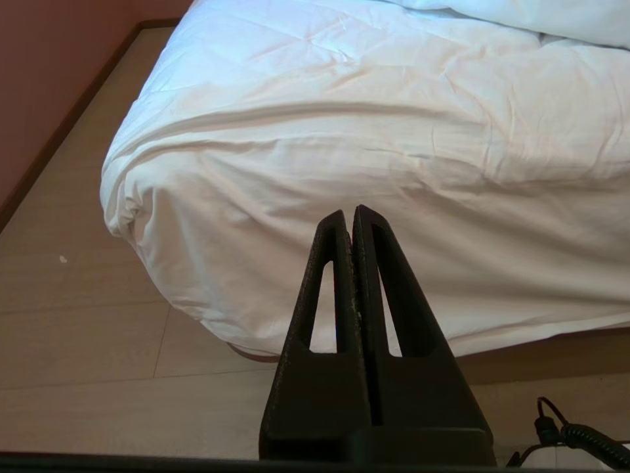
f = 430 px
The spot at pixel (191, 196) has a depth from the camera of 44 cm.
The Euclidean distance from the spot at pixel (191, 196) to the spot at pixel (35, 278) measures 90 cm.
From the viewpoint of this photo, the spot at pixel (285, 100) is 45 cm away.
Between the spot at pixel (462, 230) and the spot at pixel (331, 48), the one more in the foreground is the spot at pixel (462, 230).
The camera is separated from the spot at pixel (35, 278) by 110 cm.
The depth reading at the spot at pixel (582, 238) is 46 cm.
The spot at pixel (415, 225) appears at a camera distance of 45 cm.
